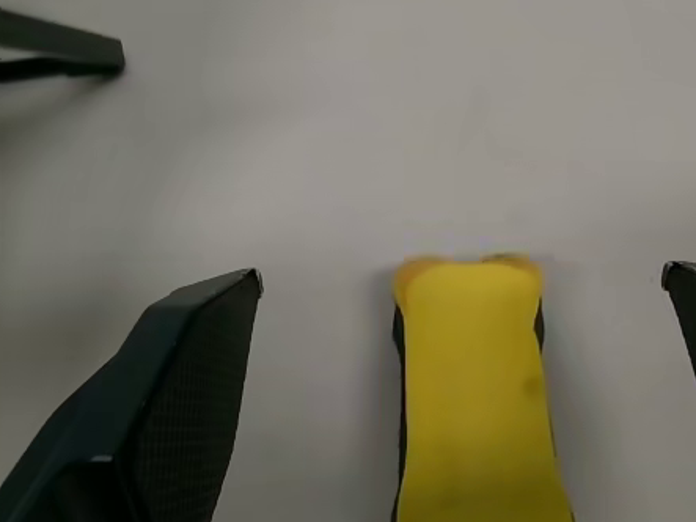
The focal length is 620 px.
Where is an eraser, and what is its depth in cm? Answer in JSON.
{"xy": [481, 412], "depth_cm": 13.4}
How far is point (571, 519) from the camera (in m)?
0.124
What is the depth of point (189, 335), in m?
0.074
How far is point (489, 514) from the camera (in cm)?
12.5
